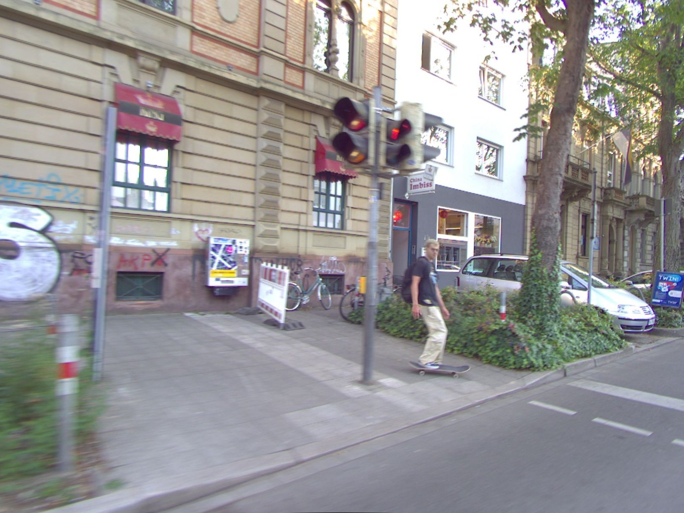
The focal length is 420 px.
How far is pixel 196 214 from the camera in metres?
9.17

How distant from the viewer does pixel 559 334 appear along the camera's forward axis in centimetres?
677

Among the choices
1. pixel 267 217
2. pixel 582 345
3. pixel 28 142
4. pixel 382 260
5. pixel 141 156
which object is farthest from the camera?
pixel 382 260

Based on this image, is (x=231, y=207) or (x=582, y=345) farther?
(x=231, y=207)

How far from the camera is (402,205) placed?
15013 millimetres

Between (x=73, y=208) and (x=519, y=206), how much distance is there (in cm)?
1637

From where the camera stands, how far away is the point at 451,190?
15151 mm

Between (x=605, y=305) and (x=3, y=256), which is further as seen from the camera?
(x=605, y=305)

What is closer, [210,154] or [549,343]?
[549,343]

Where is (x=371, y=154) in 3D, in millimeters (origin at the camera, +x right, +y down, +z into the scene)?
(346, -1144, 4941)

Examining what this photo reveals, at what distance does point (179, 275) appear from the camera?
891cm

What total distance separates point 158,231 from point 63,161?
2005 mm

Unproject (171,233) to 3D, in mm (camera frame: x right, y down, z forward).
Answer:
(-3573, -461, 8837)

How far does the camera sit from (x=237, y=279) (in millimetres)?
9464

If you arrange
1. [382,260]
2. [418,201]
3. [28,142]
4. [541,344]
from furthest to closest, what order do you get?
[418,201] > [382,260] > [28,142] > [541,344]

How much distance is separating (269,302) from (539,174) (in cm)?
547

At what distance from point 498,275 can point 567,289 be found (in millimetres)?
1699

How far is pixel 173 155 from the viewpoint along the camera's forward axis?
8858mm

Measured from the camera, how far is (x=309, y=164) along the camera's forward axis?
36.2 feet

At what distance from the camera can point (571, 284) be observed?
9.47 meters

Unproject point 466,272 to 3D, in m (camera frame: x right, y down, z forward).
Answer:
(3.42, 0.41, 11.59)

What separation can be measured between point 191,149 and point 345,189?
4.34 m

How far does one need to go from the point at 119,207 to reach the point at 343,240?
571 centimetres
